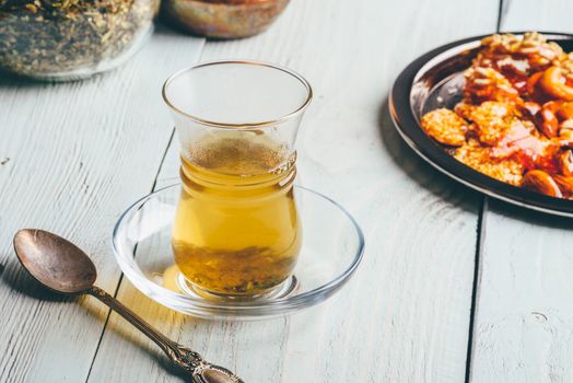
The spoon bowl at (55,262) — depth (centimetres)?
That's 53.8 cm.

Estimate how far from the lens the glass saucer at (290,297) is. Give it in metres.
Maybe 0.504 m.

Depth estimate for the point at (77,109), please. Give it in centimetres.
Roughly 69.3 cm.

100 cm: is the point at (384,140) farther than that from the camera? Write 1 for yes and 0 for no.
0

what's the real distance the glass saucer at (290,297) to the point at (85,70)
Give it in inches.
Just about 10.3 in.

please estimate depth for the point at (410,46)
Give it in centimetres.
About 79.4 cm from the camera.

